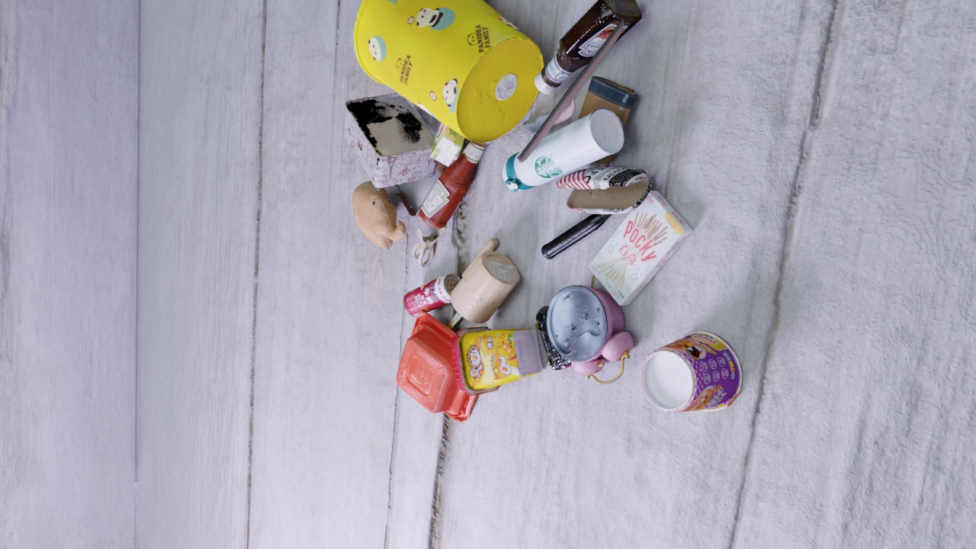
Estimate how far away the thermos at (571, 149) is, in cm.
106.8
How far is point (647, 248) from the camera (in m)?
1.01
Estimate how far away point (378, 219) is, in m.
1.35
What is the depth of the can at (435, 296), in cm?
135.0
